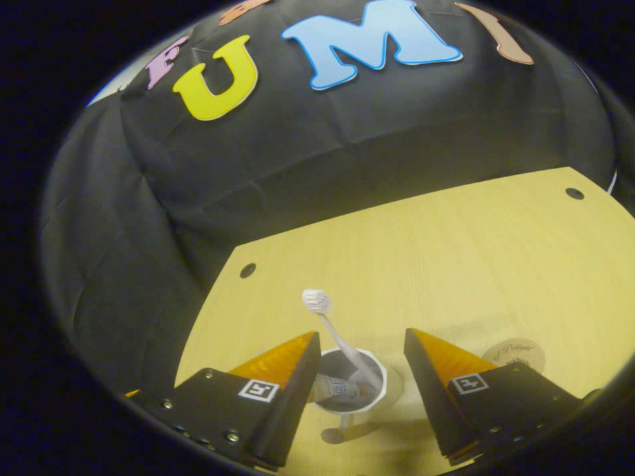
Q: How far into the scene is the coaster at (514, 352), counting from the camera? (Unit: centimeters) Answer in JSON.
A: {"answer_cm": 13.3}
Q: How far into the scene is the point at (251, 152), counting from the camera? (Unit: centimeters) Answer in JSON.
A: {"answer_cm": 57.9}
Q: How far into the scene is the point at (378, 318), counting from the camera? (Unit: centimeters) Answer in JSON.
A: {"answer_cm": 29.1}
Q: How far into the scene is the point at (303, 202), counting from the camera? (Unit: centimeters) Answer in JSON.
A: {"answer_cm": 65.1}
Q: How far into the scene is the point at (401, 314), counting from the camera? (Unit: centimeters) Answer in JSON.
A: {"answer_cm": 27.7}
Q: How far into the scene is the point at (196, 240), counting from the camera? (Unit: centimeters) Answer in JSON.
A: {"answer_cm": 83.1}
